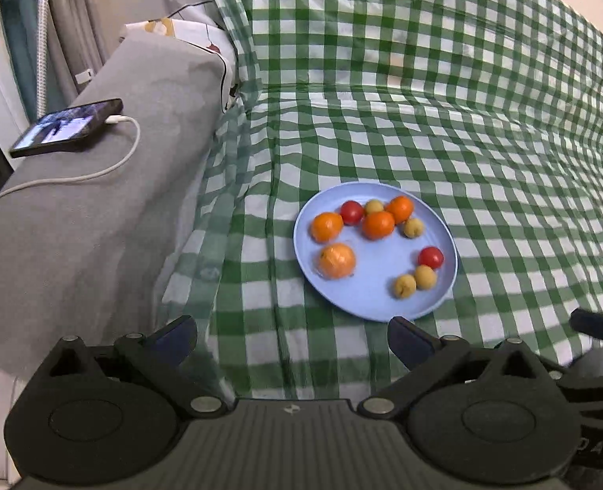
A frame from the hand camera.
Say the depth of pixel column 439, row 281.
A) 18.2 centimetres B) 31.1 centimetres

B

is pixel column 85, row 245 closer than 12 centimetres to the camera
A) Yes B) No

B

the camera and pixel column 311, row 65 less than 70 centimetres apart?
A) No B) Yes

B

